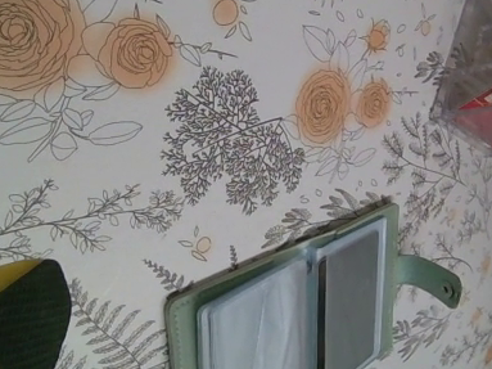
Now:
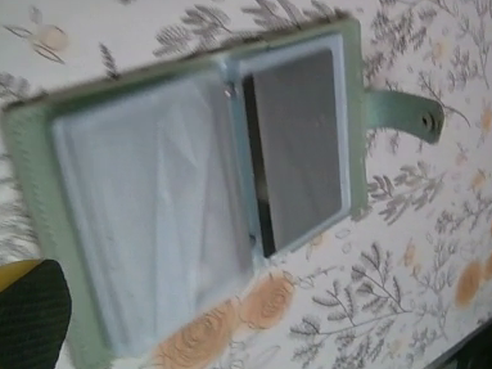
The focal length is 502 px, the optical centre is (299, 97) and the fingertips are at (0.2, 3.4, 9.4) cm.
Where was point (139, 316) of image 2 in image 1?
out of view
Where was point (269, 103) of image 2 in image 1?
[333, 277]
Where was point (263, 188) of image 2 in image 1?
[322, 344]
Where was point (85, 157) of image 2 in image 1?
[217, 332]
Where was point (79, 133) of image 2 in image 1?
[215, 315]
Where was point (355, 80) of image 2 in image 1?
[392, 250]
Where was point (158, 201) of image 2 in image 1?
[255, 361]
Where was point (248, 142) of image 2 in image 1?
[317, 309]
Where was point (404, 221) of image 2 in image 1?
[416, 357]
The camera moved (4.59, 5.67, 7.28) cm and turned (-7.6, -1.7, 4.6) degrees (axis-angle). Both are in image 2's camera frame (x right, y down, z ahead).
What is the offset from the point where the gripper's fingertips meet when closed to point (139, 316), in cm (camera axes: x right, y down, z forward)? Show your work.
Match in image 1: out of view, so can't triangulate
Depth by eye ≈ 18.3 cm
Right of the camera = (x − centre x) × depth ÷ focal length = (139 − 299) × 18.3 ÷ 502 = -5.8 cm
Down from the camera = (y − centre y) × depth ÷ focal length = (316 − 97) × 18.3 ÷ 502 = 8.0 cm
From the fingertips = (right, down, depth) − fingertips = (-5.8, 8.0, 18.3) − (0.2, 3.4, 9.4) = (-6.0, 4.6, 8.9) cm
Would closing now pinch that exact spot? no
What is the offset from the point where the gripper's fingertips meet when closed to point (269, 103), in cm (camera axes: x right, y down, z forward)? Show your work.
Match in image 1: (333, 277)
Lens distortion: small
Without the rotation = (333, 277) rotated by (7.6, 1.7, -4.6) degrees = (358, 202)
Shift in y = 202 − 103 = 99 px
Pixels from centre = 202 − 97 = 105 px
Depth = (focal length × move down − pixels from centre × move ahead) ÷ shift = (502 × 5.67 − 105 × 7.28) ÷ 99 = (2846.34 − 764.4) ÷ 99 = 2081.94 ÷ 99 = 21.0 cm
Right of the camera = (x − centre x) × depth ÷ focal length = (269 − 299) × 21.0 ÷ 502 = -1.3 cm
Down from the camera = (y − centre y) × depth ÷ focal length = (103 − 97) × 21.0 ÷ 502 = 0.3 cm
From the fingertips = (right, down, depth) − fingertips = (-1.3, 0.3, 21.0) − (0.2, 3.4, 9.4) = (-1.5, -3.1, 11.6) cm
Would closing now pinch that exact spot? no
